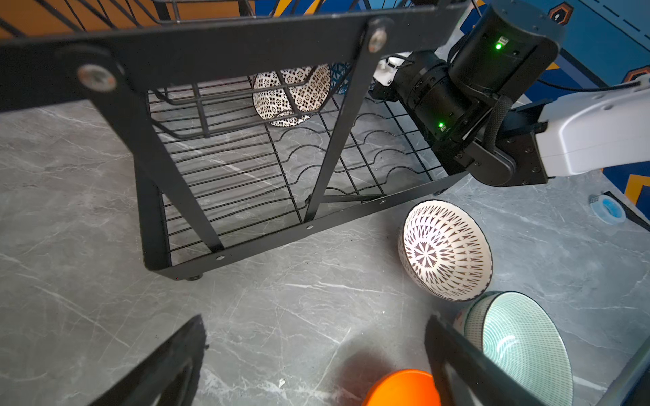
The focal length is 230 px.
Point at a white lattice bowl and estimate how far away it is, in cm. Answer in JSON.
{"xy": [445, 255], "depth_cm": 31.2}
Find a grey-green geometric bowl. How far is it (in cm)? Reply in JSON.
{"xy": [511, 329], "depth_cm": 26.8}
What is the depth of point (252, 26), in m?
0.073
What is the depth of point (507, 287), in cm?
32.7
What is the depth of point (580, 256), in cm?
36.9
